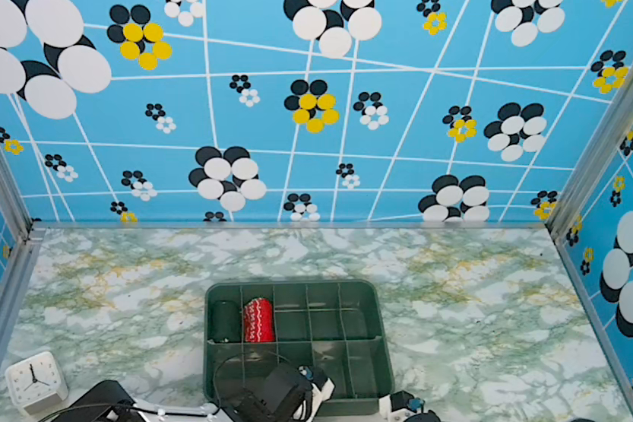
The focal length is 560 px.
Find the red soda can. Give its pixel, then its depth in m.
(259, 315), 1.006 m
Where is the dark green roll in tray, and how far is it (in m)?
(225, 318), 1.007 m
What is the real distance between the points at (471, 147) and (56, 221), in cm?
90.1
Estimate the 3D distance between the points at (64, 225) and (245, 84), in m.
0.535
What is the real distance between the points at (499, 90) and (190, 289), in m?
0.686
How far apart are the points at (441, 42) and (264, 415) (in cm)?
69.1
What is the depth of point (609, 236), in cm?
108.5
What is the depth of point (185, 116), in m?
1.072
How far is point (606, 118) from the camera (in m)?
1.043
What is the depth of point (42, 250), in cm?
118.9
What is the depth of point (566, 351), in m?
1.027
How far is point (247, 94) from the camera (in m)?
1.035
